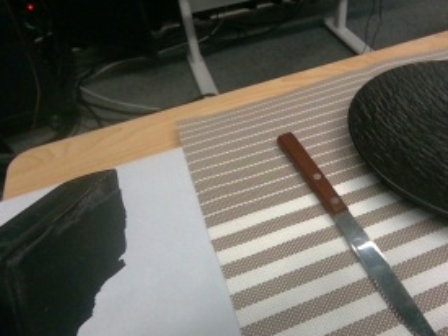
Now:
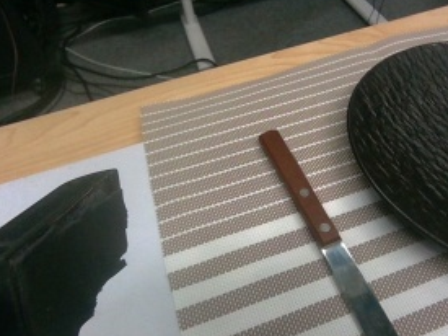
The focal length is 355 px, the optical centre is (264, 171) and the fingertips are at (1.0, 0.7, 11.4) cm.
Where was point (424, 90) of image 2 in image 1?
[409, 99]
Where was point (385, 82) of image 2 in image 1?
[377, 93]
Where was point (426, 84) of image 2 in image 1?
[410, 94]
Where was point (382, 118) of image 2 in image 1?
[376, 120]
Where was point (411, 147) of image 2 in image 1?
[400, 141]
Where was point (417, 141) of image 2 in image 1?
[405, 136]
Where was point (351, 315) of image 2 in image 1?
[359, 264]
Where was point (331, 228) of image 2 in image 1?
[340, 201]
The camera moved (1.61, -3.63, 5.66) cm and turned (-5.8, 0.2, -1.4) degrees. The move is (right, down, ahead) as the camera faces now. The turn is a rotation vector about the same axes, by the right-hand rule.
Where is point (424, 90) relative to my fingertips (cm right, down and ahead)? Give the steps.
Same point in image 1: (409, 99)
Lens distortion: small
With the camera's turn undone = (409, 99) rotated by (5.8, -0.2, 1.4) degrees = (413, 64)
Shift in y = 64 - 90 = -26 px
Pixels from centre = 64 - 171 = -107 px
Depth = (focal length · move down - pixels from centre · move ahead) / shift = (355 · (-3.63) - (-107) · 5.66) / (-26) = (-1288.65 - (-605.62)) / (-26) = -683.03 / (-26) = 26.3 cm
Right of the camera ≈ 12.0 cm
Down from the camera ≈ -6.1 cm
From the fingertips = (right, down, depth) - fingertips = (12.0, -6.1, 26.3) - (1.0, 0.7, 11.4) = (11.0, -6.8, 14.9) cm
Between the fingers? no
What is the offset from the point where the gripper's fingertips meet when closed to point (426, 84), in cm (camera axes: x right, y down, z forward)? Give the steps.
Same point in image 1: (410, 94)
Lens distortion: small
With the camera's turn undone = (410, 94) rotated by (5.8, -0.2, 1.4) degrees = (415, 59)
Shift in y = 59 - 84 = -25 px
Pixels from centre = 59 - 171 = -112 px
Depth = (focal length · move down - pixels from centre · move ahead) / shift = (355 · (-3.63) - (-112) · 5.66) / (-25) = (-1288.65 - (-633.92)) / (-25) = -654.73 / (-25) = 26.2 cm
Right of the camera = (x - centre x) · depth / focal length = (426 - 264) · 26.2 / 355 = 12.0 cm
Down from the camera = (y - centre y) · depth / focal length = (84 - 171) · 26.2 / 355 = -6.4 cm
From the fingertips = (right, down, depth) - fingertips = (12.0, -6.4, 26.2) - (1.0, 0.7, 11.4) = (11.0, -7.1, 14.8) cm
Between the fingers? no
